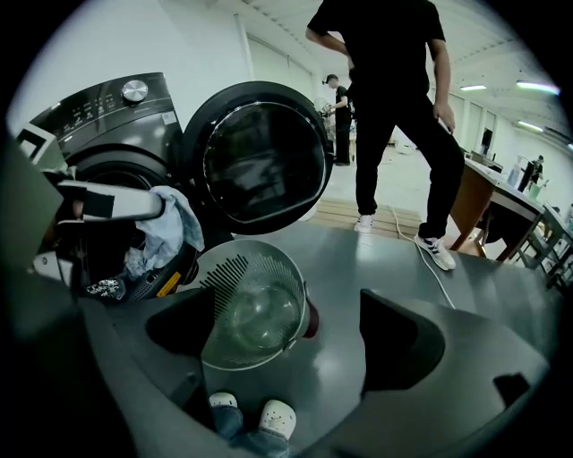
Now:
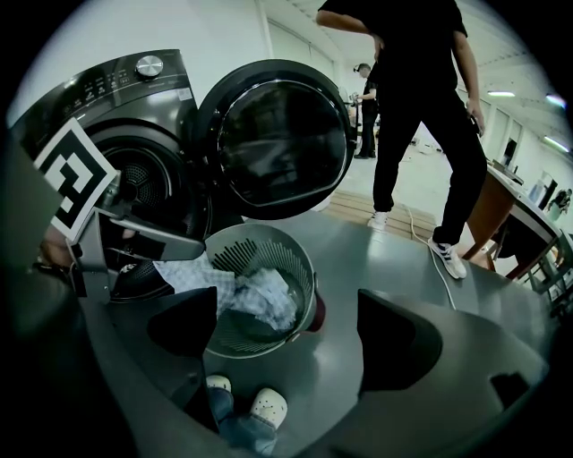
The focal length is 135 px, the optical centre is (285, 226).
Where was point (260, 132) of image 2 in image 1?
[245, 150]
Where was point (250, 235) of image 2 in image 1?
[240, 251]
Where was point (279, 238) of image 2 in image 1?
[268, 251]
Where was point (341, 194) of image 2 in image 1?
[326, 202]
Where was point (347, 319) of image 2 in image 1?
[344, 323]
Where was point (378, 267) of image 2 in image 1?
[368, 269]
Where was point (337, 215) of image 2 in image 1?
[324, 223]
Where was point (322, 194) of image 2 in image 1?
[307, 205]
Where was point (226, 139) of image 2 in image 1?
[211, 159]
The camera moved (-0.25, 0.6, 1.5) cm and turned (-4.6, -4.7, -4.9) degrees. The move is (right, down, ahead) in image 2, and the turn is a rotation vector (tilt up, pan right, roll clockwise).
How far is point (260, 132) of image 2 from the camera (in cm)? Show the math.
In image 1: (245, 150)
Lens distortion: too large to triangulate
Estimated depth: about 27.0 cm
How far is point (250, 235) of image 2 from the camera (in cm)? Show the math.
In image 1: (240, 251)
Lens distortion: small
With the camera's turn undone = (240, 251) rotated by (4.6, 4.7, 4.9) degrees = (251, 236)
Disparity in x = 251 - 250 = 1 px, too small to triangulate
Estimated depth: about 42.9 cm
